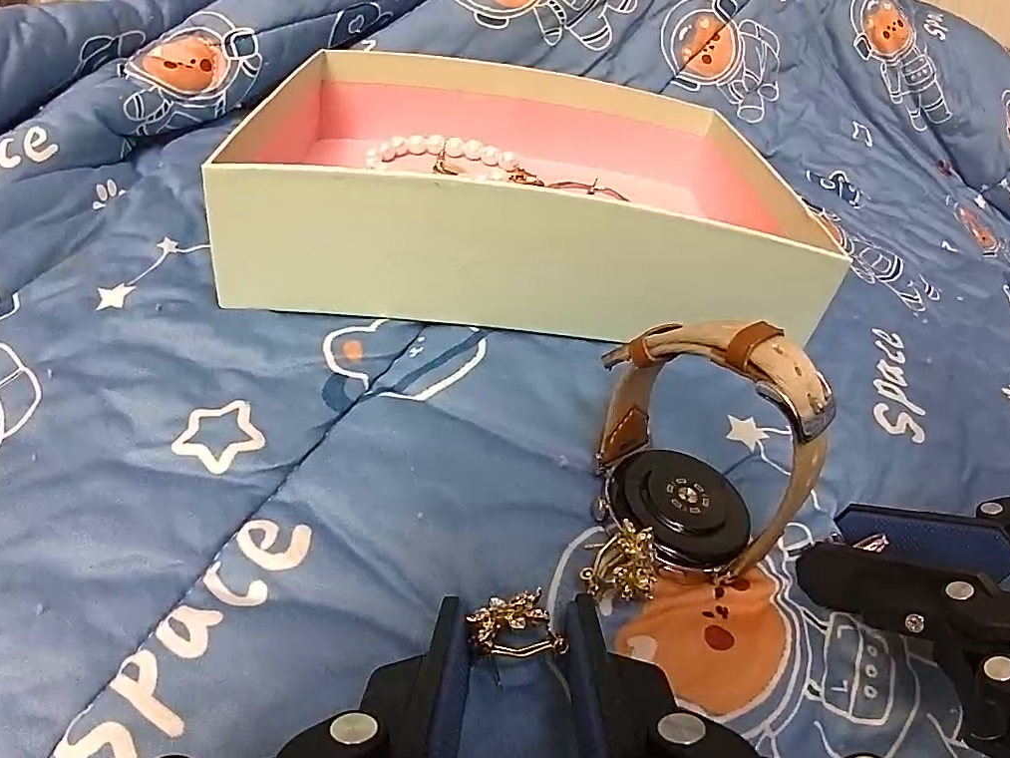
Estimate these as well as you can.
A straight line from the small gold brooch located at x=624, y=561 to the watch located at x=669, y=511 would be 2.0 cm long.
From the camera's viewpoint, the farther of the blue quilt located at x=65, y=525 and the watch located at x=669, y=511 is the watch.
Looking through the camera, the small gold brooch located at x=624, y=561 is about 13.4 cm away.
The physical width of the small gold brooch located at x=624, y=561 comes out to 1.4 cm.
